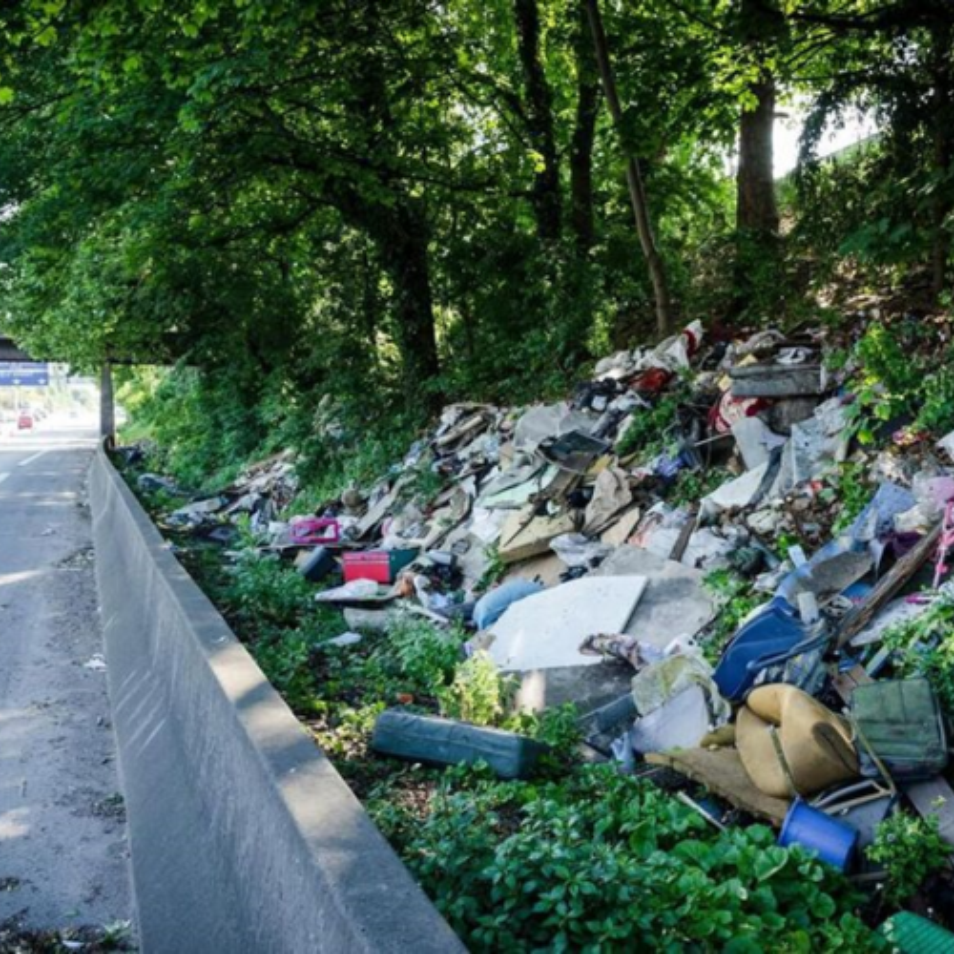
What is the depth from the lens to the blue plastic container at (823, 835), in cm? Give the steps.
Opposite edges: (783, 820), (855, 854)
Real size across the line of sight ≈ 28.7 cm
Apparent size = √((855 - 783)² + (854 - 820)²) = 80 px
Focal length ≈ 960 px
Distance from the camera = focal length × real size / apparent size = 960 × 28.7 / 80 = 344.4 cm
